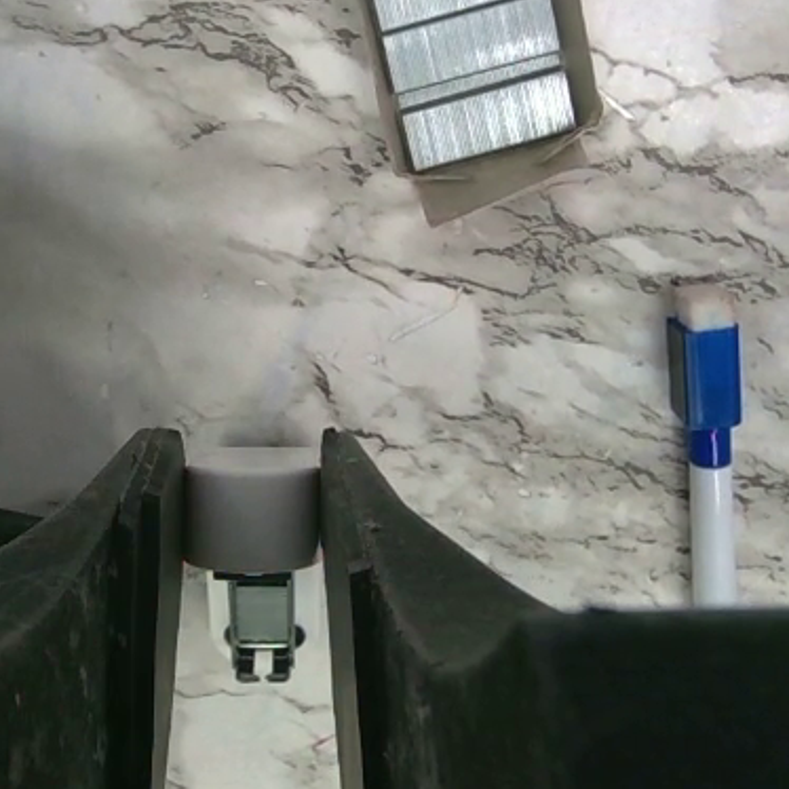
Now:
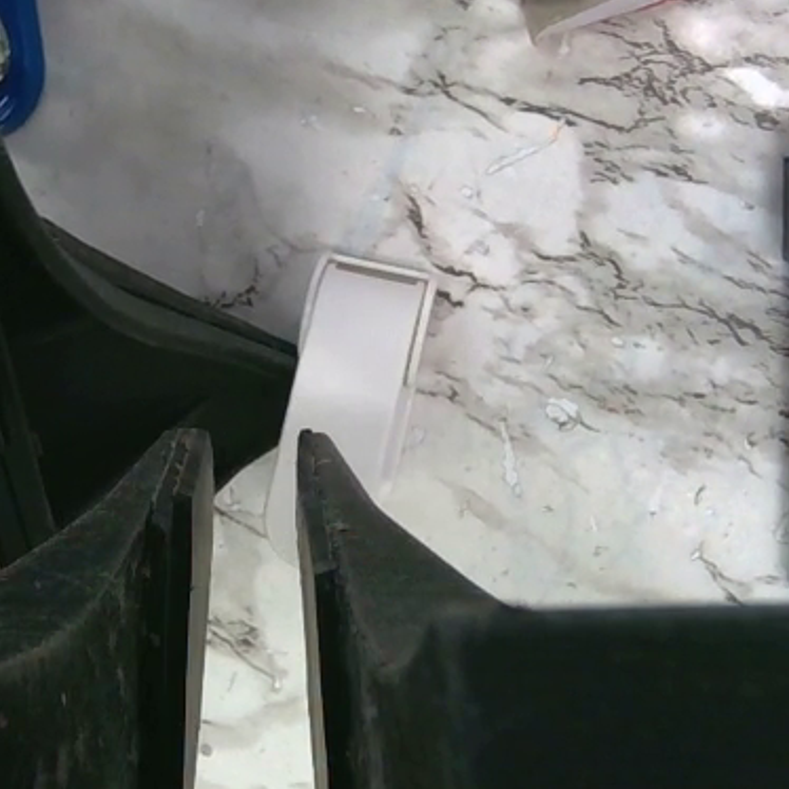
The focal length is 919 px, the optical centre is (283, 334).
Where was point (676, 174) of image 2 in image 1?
[569, 335]
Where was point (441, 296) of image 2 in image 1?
hidden
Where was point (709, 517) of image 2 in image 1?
hidden
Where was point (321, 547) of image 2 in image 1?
on the gripper
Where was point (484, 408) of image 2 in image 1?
hidden
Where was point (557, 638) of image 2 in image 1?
on the gripper
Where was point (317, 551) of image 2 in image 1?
on the gripper
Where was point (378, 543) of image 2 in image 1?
on the gripper
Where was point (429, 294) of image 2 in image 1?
hidden
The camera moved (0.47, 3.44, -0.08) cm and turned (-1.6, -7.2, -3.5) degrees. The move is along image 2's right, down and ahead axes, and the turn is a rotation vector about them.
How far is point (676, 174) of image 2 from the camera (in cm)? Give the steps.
Same point in image 1: (569, 335)
Lens distortion: small
Corrected for the turn = (569, 335) rotated by (1.6, 7.2, 3.5) degrees = (702, 331)
Shift in y = 331 - 174 = 157 px
Pixels from centre = 331 - 334 = -3 px
Depth = (focal length * move down - pixels from centre * move ahead) / shift = (919 * 3.44 - (-3) * (-0.08)) / 157 = (3161.36 - 0.24) / 157 = 3161.12 / 157 = 20.1 cm
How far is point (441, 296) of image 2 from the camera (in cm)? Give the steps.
Same point in image 1: hidden, so can't triangulate
Estimated depth: about 21.8 cm
